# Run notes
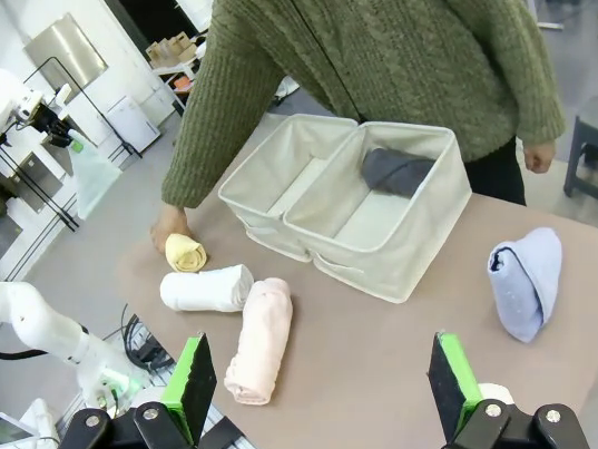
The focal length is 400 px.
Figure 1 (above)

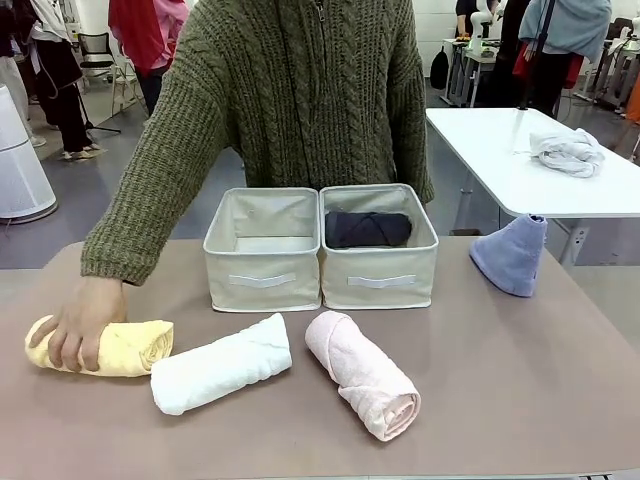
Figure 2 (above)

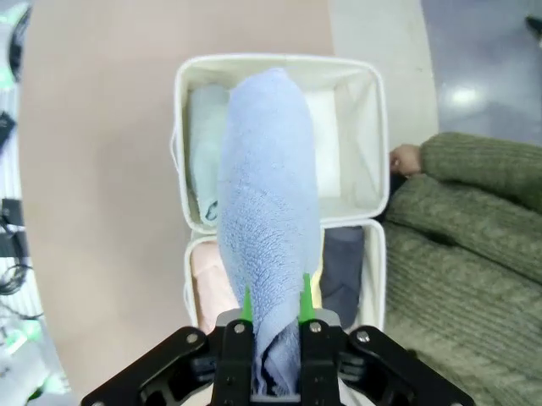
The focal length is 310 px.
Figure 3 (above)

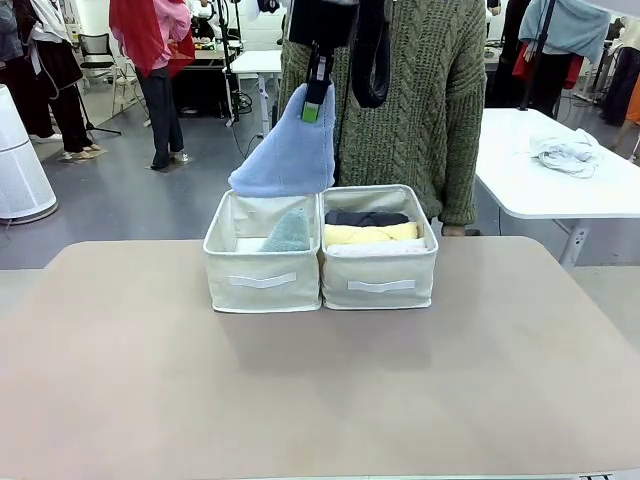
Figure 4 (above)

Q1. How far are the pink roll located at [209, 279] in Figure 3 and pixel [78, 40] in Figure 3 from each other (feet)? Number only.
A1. 1.6

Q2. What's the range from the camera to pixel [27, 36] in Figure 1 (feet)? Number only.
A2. 10.2

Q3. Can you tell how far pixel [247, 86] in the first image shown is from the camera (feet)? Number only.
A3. 2.5

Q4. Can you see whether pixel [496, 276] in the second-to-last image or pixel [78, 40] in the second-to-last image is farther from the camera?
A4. pixel [78, 40] in the second-to-last image

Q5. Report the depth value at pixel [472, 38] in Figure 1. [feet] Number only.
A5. 1.9

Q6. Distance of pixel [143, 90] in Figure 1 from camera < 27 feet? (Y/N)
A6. Y.

